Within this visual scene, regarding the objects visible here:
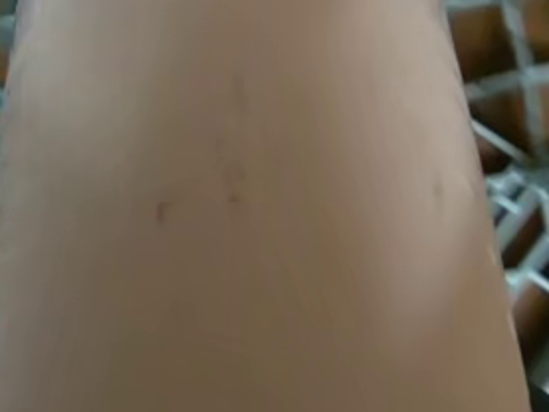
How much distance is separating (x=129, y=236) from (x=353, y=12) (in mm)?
36

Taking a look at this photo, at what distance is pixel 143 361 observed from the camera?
5.8 cm

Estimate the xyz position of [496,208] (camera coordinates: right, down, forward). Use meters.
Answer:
(0.086, 0.001, 0.251)

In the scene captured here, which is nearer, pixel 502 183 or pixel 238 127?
pixel 238 127

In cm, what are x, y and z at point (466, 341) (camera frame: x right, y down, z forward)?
(2.0, 1.4, 6.8)

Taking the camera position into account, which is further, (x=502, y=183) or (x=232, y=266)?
(x=502, y=183)

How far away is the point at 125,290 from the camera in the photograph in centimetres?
6.1

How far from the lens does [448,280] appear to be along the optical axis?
0.069m

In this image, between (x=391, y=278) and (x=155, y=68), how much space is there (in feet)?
0.107

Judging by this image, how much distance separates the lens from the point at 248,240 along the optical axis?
61 millimetres

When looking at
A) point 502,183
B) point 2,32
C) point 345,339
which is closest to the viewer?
point 345,339

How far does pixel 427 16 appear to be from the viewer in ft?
0.278

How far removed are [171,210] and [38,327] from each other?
1.8 centimetres

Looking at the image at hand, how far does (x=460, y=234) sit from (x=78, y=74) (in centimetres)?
4.7

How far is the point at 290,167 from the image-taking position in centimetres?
6.4

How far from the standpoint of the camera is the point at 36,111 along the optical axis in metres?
0.074

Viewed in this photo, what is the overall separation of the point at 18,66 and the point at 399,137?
4.9 centimetres

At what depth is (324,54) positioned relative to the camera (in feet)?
0.230

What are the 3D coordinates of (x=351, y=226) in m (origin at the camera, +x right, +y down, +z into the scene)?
(0.008, 0.002, 0.064)

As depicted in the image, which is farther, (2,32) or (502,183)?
(2,32)

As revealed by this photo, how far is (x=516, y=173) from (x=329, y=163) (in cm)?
20.2

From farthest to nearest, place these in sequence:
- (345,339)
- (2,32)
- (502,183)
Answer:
1. (2,32)
2. (502,183)
3. (345,339)

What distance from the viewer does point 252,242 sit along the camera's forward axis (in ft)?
0.201
